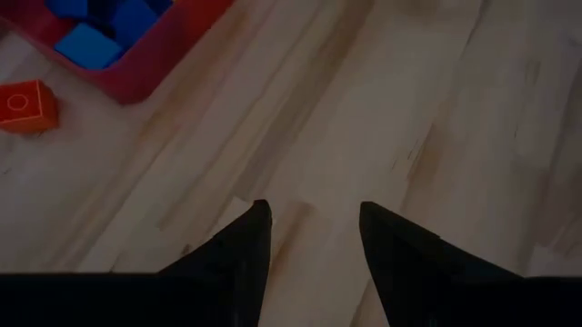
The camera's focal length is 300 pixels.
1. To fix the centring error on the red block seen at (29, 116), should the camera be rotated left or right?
left
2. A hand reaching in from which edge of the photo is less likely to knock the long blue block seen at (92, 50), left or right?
right
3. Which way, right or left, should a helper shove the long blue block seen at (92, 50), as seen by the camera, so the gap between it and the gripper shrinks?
right
